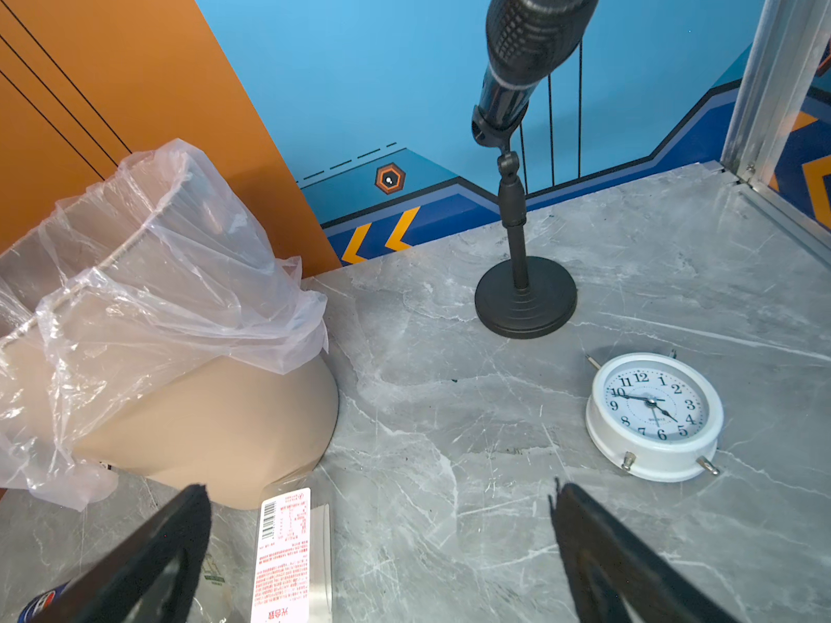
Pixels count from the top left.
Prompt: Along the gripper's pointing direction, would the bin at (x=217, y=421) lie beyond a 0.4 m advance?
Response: no

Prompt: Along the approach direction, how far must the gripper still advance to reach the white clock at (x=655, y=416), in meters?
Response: About 0.139 m along the axis.

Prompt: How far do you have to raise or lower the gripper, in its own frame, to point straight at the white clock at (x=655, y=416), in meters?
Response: Move the gripper 0.108 m down.

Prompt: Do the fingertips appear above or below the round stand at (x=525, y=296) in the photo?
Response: In the photo, the fingertips are below the round stand at (x=525, y=296).

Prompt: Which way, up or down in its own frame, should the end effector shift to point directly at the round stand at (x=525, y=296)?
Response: You'd move down.

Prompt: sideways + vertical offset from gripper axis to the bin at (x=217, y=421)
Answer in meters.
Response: It's 0.128 m left and 0.121 m down.

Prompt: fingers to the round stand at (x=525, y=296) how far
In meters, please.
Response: It measures 0.359 m.

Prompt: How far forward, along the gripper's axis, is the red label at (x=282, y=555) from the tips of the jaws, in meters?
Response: 0.115 m from the fingertips.

